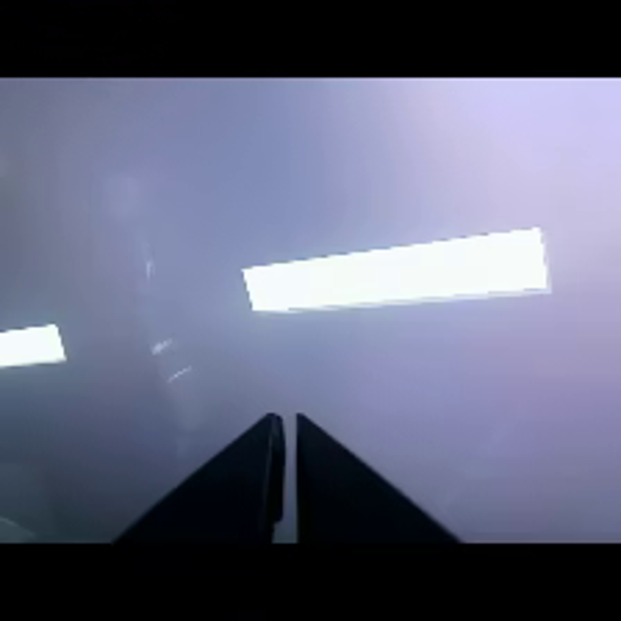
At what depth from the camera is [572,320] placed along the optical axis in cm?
27.4

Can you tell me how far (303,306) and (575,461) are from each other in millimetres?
153

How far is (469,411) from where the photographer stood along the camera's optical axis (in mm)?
313

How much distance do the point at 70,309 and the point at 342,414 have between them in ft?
0.72

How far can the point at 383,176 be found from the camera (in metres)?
0.30

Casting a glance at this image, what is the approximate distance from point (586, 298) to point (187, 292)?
221mm

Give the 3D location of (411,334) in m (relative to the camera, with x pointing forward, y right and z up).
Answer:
(0.317, 0.071, 0.005)

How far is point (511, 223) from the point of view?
0.902ft

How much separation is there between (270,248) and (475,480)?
0.16 m

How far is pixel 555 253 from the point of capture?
0.27 meters

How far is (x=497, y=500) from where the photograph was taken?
0.32 m

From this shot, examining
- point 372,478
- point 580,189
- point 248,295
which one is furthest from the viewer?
point 248,295

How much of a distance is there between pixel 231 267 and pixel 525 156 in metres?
0.17

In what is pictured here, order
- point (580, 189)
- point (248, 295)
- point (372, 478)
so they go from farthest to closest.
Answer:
point (248, 295)
point (580, 189)
point (372, 478)

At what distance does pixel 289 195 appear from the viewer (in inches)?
12.98

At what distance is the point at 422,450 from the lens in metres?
0.33

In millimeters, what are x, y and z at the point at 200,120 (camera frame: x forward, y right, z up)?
(346, -37, 122)

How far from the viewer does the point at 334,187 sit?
1.033ft

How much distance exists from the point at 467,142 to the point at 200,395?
224mm

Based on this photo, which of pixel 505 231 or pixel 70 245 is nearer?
pixel 505 231

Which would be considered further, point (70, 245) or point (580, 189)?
point (70, 245)

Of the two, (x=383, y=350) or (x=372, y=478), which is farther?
(x=383, y=350)

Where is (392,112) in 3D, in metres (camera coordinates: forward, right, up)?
(0.288, 0.056, 0.106)
